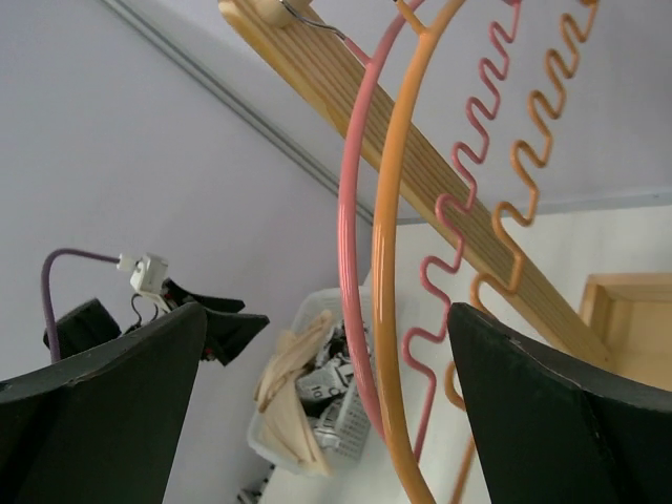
Pixel (106,62) nearer to the lens than pixel (445,98)?
1) Yes
2) No
=> 2
Please determine whether pixel (252,117) is closer to the camera than pixel (108,373).
1) No
2) Yes
=> 1
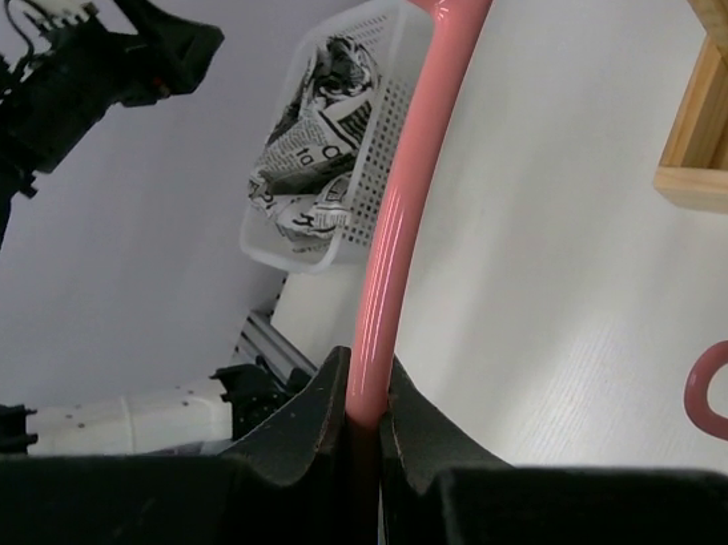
Pixel (361,457) nearer to the lens than pixel (109,311)?
1) Yes
2) No
=> 1
Please determine whether pixel (477,216) is closer to the camera than pixel (37,372).
1) No
2) Yes
=> 2
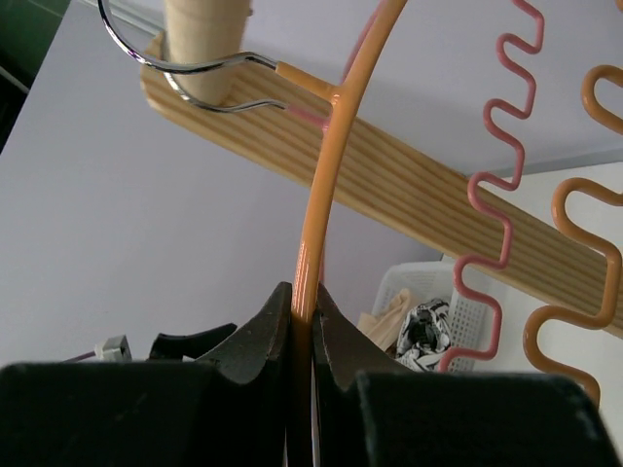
Pixel (606,104) nearer to the lens than pixel (141,253)?
1) No
2) Yes
=> 2
Please determine whether pixel (446,138) is closer to the camera than pixel (465,31).
1) No
2) Yes
=> 1
